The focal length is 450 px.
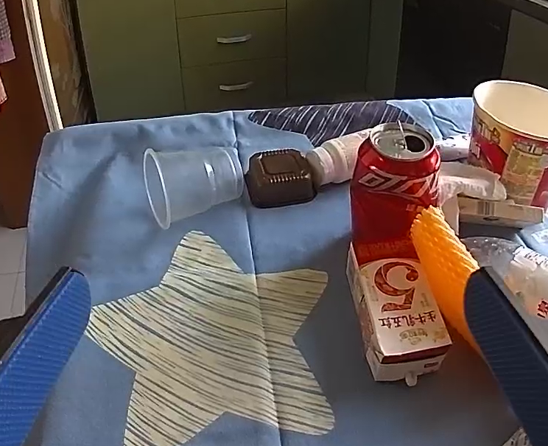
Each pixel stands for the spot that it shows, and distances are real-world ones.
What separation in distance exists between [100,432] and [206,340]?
0.109 meters

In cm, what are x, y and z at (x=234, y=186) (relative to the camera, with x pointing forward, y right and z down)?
(43.7, -3.8, -3.5)

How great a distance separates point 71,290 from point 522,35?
50.42 inches

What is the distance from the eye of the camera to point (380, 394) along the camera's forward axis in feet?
0.980

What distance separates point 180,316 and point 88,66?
65.42 inches

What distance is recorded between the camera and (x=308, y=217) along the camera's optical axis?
0.446m

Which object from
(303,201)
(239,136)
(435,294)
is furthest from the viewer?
(239,136)

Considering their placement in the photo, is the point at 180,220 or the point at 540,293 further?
the point at 180,220

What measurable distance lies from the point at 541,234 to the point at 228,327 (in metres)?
0.322

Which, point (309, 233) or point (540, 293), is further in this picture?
point (309, 233)

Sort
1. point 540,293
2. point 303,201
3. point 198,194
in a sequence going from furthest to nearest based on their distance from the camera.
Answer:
point 303,201
point 198,194
point 540,293

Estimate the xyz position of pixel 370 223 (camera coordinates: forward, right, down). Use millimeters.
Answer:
(370, 79, 2)

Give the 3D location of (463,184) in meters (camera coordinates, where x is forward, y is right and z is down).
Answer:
(0.365, 0.163, -0.029)

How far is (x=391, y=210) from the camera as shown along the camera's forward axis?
35.1 centimetres

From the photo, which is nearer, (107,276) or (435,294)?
(435,294)

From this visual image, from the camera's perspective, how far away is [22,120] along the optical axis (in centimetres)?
121.6

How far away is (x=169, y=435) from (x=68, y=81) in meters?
1.485

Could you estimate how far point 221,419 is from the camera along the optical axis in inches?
11.29

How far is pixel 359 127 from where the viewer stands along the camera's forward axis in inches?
21.95

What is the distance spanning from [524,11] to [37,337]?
1.292 m

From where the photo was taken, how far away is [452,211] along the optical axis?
37.3 cm

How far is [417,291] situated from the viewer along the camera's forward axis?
326mm

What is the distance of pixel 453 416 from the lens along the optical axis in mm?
279
